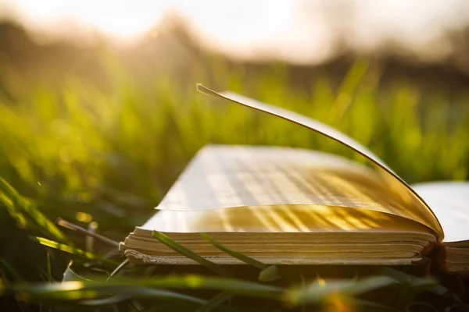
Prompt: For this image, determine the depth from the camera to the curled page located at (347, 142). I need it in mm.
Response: 265 mm or so.

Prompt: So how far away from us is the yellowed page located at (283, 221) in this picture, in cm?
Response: Roughly 27.6 cm from the viewpoint.

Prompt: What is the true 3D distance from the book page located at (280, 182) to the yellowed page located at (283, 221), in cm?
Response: My estimate is 4.5 cm.

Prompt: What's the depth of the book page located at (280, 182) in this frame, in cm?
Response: It's roughly 31.9 cm from the lens.

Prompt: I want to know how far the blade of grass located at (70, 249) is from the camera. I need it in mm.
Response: Looks like 286 mm.

